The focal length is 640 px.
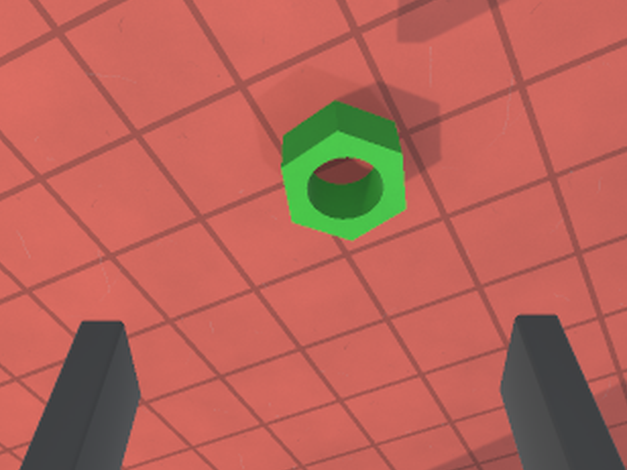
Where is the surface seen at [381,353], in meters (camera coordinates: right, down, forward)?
(0.030, 0.052, 0.291)

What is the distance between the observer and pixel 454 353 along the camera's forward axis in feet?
0.96

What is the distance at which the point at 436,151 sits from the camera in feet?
0.73

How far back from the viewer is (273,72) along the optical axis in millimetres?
203

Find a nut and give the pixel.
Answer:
[343, 198]

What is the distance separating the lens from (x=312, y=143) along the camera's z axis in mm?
199

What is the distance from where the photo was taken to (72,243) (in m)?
0.25

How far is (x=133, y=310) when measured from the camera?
0.891 feet

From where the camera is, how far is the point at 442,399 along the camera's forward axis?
12.32 inches

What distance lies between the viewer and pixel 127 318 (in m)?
0.28
